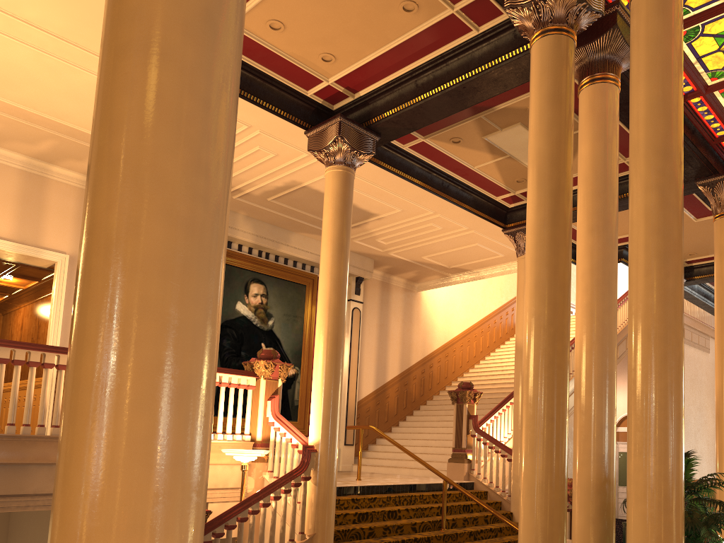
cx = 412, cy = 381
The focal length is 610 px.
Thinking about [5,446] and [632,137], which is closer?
[632,137]

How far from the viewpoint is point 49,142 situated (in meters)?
8.91

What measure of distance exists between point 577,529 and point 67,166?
9452 mm

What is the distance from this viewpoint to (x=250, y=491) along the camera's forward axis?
7677 millimetres

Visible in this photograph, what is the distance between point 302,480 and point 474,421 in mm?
4738

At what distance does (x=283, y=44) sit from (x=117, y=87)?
567 centimetres

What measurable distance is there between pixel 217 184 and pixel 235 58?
368mm

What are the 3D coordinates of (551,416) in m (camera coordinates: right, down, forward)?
(1.03, 0.26, 4.47)

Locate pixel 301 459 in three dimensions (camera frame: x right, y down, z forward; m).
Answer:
(-1.20, 0.88, 6.85)

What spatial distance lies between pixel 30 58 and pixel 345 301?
14.7 feet

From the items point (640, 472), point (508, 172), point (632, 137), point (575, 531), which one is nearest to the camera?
point (640, 472)

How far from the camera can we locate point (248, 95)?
22.6 feet

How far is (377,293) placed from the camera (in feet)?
49.0

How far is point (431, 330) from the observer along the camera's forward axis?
1639 centimetres

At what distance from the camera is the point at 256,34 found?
624 centimetres

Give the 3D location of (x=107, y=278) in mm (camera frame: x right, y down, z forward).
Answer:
(-705, -237, 1426)

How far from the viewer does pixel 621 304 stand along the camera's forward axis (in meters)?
16.2

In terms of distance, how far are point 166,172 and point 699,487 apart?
14.0ft

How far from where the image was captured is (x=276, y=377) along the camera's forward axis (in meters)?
8.02

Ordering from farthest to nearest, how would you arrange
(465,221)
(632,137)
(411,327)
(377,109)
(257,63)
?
(411,327), (465,221), (377,109), (257,63), (632,137)

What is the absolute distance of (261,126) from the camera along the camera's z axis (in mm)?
8265

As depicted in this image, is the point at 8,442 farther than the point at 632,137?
Yes

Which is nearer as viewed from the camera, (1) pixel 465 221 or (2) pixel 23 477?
(2) pixel 23 477
